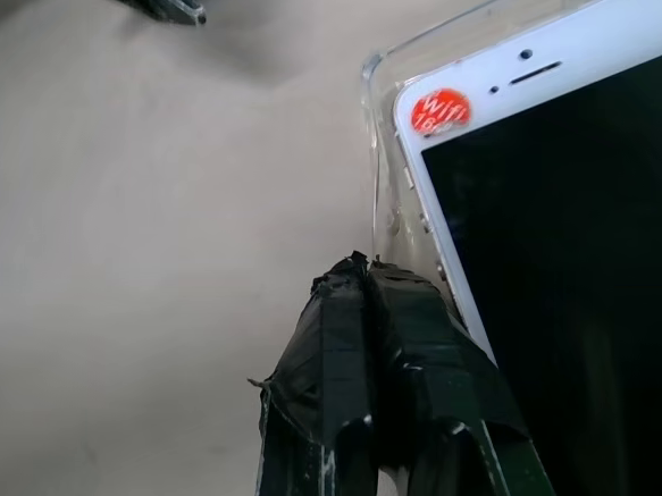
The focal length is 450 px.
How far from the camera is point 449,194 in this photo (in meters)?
0.097

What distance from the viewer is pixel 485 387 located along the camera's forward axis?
0.059 metres

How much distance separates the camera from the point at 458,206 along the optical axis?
0.313 ft

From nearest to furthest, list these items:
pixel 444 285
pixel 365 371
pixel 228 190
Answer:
1. pixel 365 371
2. pixel 444 285
3. pixel 228 190

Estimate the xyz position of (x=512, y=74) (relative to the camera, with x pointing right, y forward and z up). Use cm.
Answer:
(4.1, 10.0, 3.9)

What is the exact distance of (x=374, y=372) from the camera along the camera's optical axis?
0.205 ft

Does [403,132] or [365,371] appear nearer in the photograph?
[365,371]

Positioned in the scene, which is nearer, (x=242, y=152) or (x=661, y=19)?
(x=661, y=19)

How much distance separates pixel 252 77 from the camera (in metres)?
0.131

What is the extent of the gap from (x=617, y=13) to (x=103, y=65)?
15.6 cm

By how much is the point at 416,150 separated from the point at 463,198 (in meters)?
0.016

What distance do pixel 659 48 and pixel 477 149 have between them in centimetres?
4.0

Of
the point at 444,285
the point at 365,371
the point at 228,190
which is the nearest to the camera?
the point at 365,371

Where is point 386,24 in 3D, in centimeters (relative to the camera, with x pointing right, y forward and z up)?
(1.5, 12.1, 6.1)

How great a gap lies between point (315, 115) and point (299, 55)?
0.022m

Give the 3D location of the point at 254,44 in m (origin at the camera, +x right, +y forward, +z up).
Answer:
(-0.023, 0.135, 0.062)

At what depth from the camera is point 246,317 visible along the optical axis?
0.343ft

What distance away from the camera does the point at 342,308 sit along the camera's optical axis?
0.074 meters

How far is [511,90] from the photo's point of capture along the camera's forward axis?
9.9 cm

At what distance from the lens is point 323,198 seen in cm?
11.0

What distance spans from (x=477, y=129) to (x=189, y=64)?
9.4 cm

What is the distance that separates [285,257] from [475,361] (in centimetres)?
5.7
